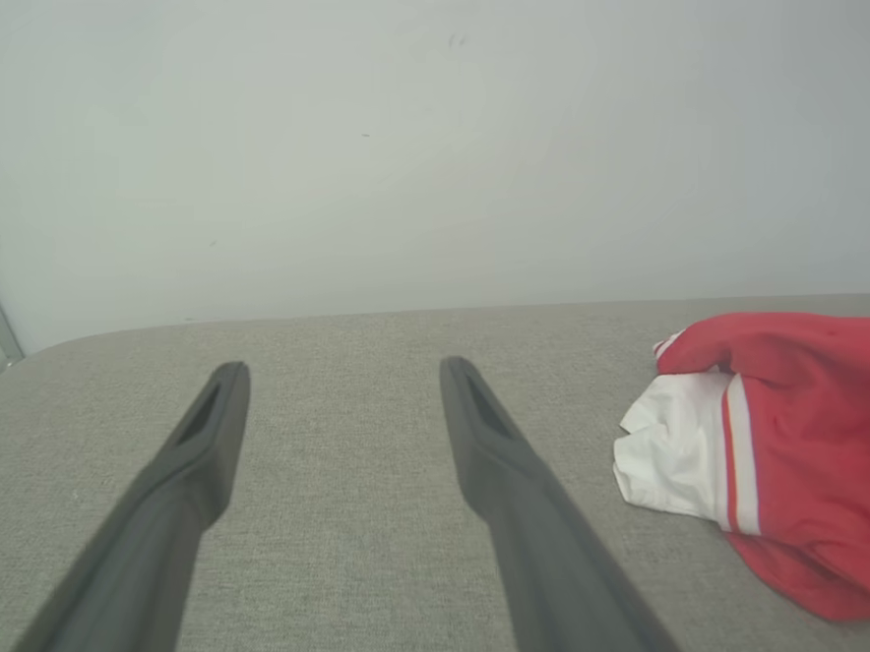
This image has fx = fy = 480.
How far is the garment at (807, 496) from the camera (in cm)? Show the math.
True span ≈ 13.4 cm
Endpoints: (807, 315), (807, 609)
Apparent span = 609 − 315 = 294 px
Distance = focal length × true span / apparent span = 480 × 13.4 / 294 = 21.9 cm
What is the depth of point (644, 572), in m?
0.215
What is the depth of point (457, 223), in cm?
62.1
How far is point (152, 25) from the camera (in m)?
0.527
